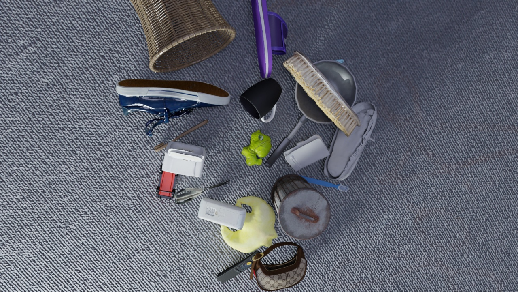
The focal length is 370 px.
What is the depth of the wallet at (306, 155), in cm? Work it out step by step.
Edge pixels: (287, 162), (324, 143)
Real size across the line of sight ≈ 11.9 cm
Size in pixels = sqrt((324 - 287)^2 + (162 - 143)^2) = 42 px
Depth = focal length * real size / size in pixels = 370 * 11.9 / 42 = 104.8 cm
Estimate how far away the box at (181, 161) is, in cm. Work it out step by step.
Edge pixels: (164, 155), (204, 163)
Real size across the line of sight ≈ 10.5 cm
Size in pixels = sqrt((204 - 164)^2 + (163 - 155)^2) = 41 px
Depth = focal length * real size / size in pixels = 370 * 10.5 / 41 = 94.8 cm
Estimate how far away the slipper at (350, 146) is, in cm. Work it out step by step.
Edge pixels: (369, 102), (330, 178)
Real size across the line of sight ≈ 24.6 cm
Size in pixels = sqrt((369 - 330)^2 + (178 - 102)^2) = 85 px
Depth = focal length * real size / size in pixels = 370 * 24.6 / 85 = 107.1 cm
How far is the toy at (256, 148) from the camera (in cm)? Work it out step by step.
Edge pixels: (266, 135), (247, 165)
Real size across the line of sight ≈ 10.1 cm
Size in pixels = sqrt((266 - 247)^2 + (165 - 135)^2) = 36 px
Depth = focal length * real size / size in pixels = 370 * 10.1 / 36 = 103.8 cm
